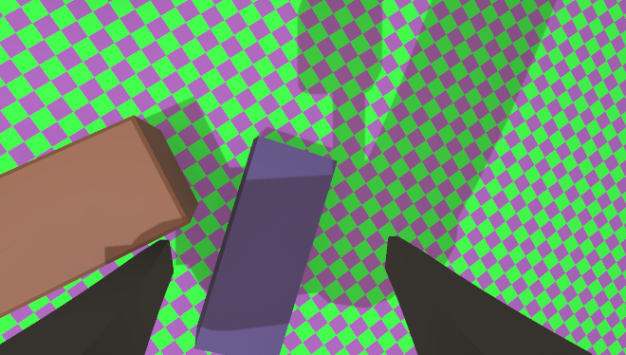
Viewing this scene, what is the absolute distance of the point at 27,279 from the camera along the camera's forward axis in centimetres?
11.1

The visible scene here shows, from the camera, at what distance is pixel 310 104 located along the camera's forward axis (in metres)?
0.20

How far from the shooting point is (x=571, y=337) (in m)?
0.25

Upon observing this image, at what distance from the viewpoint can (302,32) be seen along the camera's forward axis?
199 millimetres

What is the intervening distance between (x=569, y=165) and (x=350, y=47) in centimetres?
16.2

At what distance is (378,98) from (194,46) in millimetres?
105

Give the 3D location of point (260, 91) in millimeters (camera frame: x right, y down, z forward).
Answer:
(-29, -46, 194)

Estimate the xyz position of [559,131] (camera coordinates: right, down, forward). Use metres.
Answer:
(0.154, -0.029, 0.245)

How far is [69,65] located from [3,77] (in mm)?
30

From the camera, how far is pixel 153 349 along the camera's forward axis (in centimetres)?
18.5

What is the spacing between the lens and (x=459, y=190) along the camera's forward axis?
22.8 cm

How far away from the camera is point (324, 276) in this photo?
20.8cm

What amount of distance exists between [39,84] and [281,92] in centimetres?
12.0

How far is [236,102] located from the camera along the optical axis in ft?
0.63
